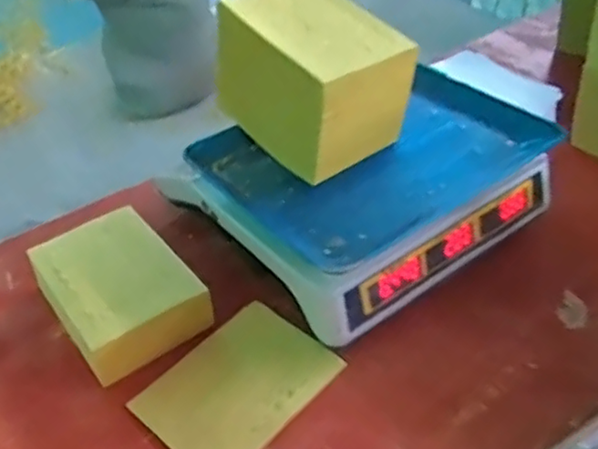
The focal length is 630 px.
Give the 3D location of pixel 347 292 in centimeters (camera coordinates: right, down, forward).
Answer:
(4.1, 5.7, 53.3)

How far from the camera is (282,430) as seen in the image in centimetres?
51.7

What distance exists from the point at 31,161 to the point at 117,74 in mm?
468

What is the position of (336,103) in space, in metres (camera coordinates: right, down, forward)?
(0.032, -0.103, 0.541)

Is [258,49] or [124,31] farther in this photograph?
[124,31]

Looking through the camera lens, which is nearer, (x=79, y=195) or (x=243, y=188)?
(x=243, y=188)

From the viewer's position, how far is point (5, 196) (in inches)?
90.68

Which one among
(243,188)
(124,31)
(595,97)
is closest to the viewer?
(243,188)

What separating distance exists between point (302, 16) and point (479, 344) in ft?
1.139

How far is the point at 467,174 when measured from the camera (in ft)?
2.072

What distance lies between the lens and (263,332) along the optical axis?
59.3cm

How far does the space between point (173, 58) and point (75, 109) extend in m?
0.492

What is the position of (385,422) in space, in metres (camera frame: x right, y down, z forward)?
(0.071, 0.163, 0.524)

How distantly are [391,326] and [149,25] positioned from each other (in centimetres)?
183.8

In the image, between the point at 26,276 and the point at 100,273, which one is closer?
the point at 100,273

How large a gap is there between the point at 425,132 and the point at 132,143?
187.9 cm

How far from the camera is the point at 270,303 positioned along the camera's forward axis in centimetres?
62.9

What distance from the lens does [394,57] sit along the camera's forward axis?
0.558m

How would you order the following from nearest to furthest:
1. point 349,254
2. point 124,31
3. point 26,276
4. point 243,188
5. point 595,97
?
point 349,254 < point 243,188 < point 26,276 < point 595,97 < point 124,31

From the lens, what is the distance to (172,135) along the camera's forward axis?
2.336 m

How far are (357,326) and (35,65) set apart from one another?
2489 mm

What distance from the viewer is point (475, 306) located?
0.618m

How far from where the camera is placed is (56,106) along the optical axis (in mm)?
2429
